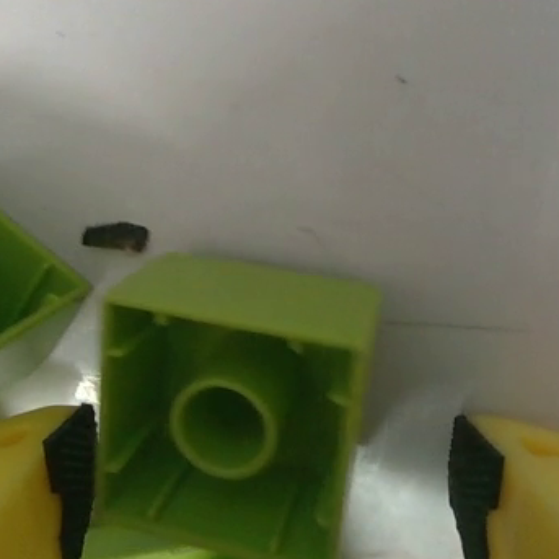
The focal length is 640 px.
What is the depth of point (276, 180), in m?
0.091
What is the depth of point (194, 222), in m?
0.095
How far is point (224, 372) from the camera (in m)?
0.080
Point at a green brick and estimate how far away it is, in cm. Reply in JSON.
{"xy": [235, 364], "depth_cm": 8.2}
